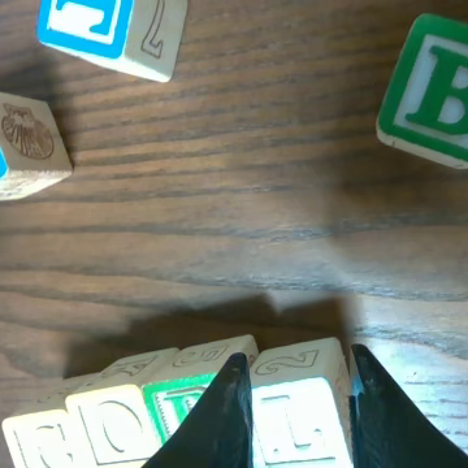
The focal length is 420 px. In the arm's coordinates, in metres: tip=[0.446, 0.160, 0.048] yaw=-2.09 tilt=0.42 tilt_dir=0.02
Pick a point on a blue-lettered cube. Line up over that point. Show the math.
Blue-lettered cube: at (118, 33)
Going straight down, the gripper lands at: (322, 320)
Gap right in the picture ≈ -0.054 m
Gap up in the picture ≈ 0.089 m
Picture right, in the arm's axes = (cos(yaw), sin(yaw)) = (cos(-2.09), sin(-2.09)) = (-0.496, -0.868)
Picture up, in the arm's axes = (-sin(yaw), cos(yaw)) = (0.868, -0.496)
Move = gap right * picture right + gap up * picture up = -0.054 * (-0.496, -0.868) + 0.089 * (0.868, -0.496) = (0.104, 0.003) m
New position = tip + move = (0.446, 0.160) + (0.104, 0.003) = (0.550, 0.163) m
Distance to move = sqrt(0.104^2 + 0.003^2) = 0.104 m
Already lined up (within 0.02 m)? 0.104 >= 0.02, so no
